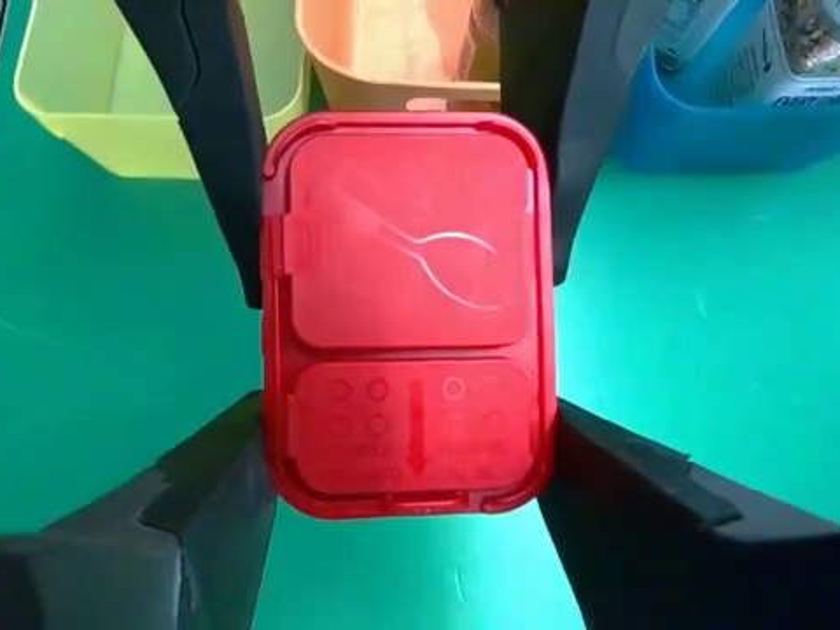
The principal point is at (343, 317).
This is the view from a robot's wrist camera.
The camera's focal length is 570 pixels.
Please report the offset of the dark-lidded jar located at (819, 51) from the fingertips as a signed x, y, z triple in meters along the camera axes x right, y down, z forward.
0.170, -0.122, 0.107
